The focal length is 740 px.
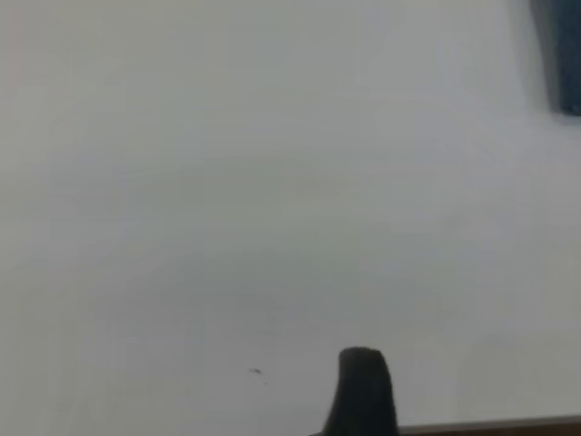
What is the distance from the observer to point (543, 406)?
404mm

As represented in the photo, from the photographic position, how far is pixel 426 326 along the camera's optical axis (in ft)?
1.40

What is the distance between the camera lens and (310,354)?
1.364 feet

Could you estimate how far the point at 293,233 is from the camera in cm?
45.5

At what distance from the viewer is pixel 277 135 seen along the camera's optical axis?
485 millimetres

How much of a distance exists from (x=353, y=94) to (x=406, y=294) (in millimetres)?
148

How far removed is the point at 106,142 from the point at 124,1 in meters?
0.11

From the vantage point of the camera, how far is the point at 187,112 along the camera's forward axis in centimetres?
48.7

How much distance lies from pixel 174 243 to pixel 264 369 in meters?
0.10

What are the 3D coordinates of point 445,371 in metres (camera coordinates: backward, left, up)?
(-0.413, -0.086, -0.085)

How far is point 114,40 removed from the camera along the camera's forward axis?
505 mm

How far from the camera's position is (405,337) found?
42.3 centimetres

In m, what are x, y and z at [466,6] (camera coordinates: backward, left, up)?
(-0.545, -0.127, 0.153)

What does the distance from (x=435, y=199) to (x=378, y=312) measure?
3.44 inches

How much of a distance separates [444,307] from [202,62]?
0.23 metres

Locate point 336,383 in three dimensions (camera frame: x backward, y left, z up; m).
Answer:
(-0.407, -0.025, -0.091)

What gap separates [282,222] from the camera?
1.502 ft

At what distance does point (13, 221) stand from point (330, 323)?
200 millimetres
